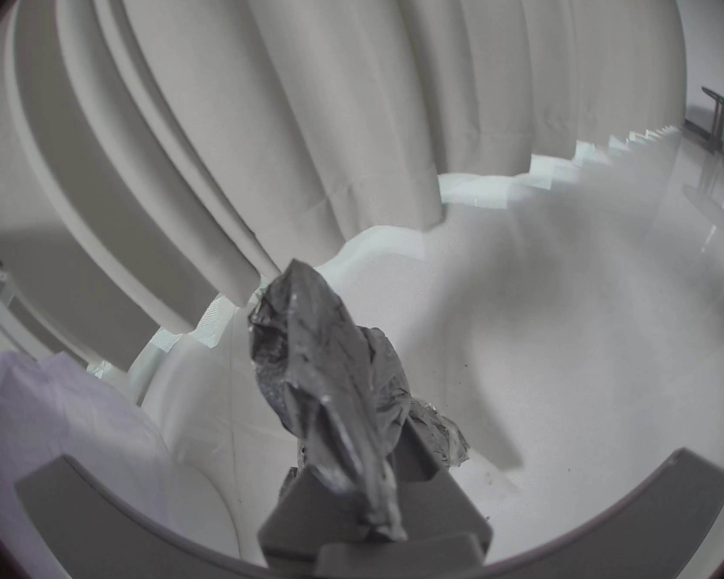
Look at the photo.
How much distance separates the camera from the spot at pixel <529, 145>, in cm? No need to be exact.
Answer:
Maybe 30 centimeters.
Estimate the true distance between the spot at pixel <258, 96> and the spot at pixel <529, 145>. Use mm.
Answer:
Roughly 439 millimeters in a straight line.
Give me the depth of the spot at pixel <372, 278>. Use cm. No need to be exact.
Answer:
I'd say 33 centimeters.
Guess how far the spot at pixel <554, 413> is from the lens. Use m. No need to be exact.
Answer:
0.15 meters.
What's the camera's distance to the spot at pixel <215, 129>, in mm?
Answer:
Roughly 174 millimeters from the viewpoint.
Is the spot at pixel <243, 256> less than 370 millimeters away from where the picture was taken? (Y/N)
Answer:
Y
